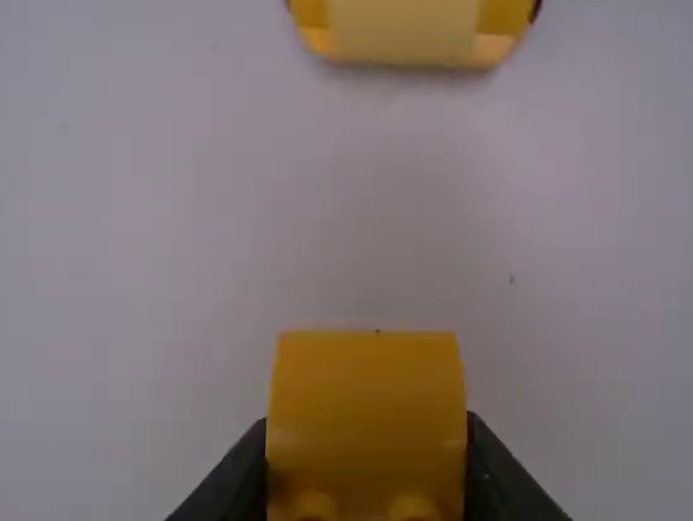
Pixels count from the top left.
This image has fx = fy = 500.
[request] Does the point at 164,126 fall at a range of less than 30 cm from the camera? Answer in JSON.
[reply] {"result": true}
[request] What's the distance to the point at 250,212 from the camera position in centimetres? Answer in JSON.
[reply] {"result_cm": 15.2}
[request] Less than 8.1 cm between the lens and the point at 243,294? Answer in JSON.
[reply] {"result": false}
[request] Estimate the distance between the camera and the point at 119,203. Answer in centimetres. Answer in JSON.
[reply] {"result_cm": 15.9}
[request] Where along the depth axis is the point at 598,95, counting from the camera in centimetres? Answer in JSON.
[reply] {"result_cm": 13.0}
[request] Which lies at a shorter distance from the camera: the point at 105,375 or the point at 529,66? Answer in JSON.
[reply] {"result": "point at 529,66"}
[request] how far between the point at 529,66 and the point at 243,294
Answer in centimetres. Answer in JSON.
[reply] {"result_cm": 10.6}
